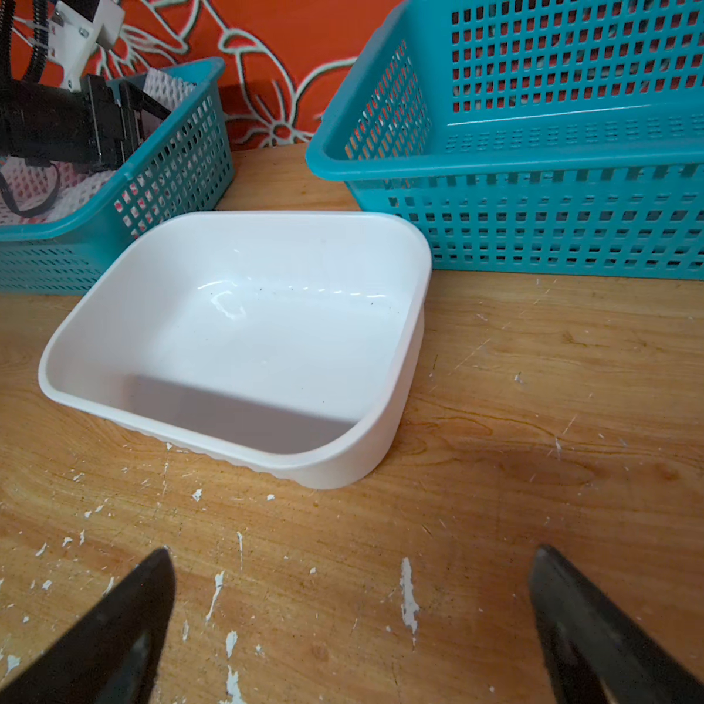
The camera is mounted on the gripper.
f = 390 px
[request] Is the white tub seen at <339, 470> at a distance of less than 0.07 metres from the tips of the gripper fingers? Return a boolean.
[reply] false
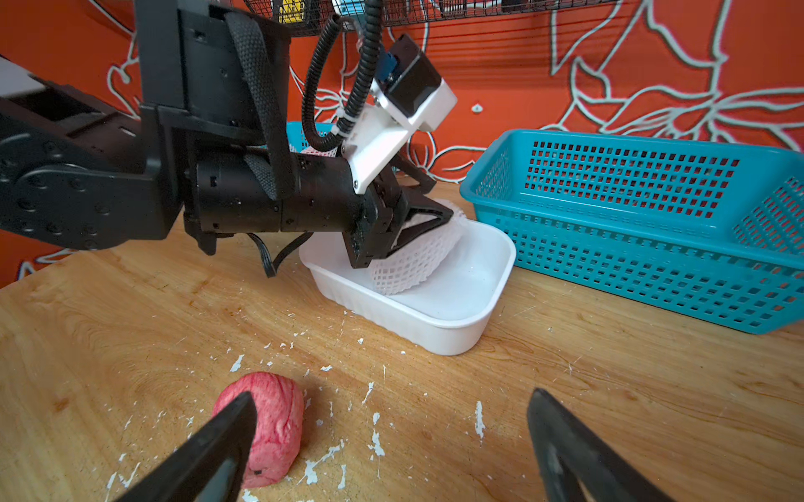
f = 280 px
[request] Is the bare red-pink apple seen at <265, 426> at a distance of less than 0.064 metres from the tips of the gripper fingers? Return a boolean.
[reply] false
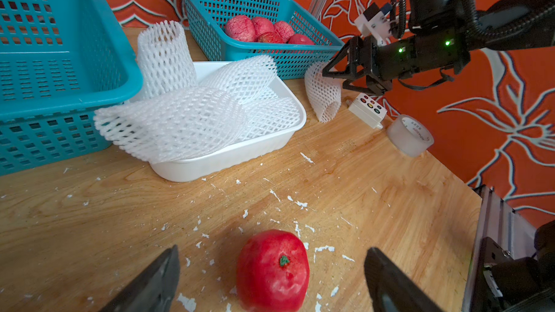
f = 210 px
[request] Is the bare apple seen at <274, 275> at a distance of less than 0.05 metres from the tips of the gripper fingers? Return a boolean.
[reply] false
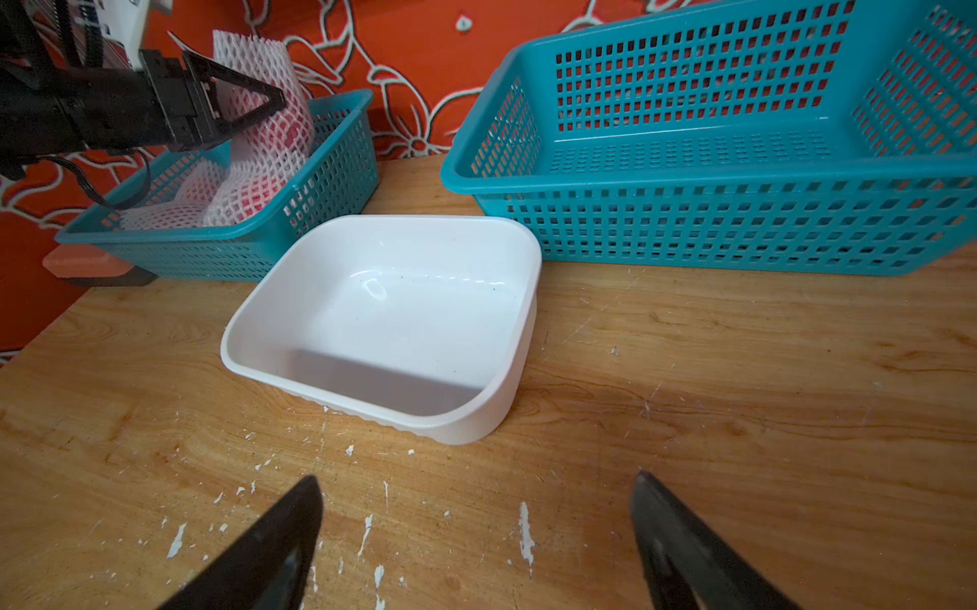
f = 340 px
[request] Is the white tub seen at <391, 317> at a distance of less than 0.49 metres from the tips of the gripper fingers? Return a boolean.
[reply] true
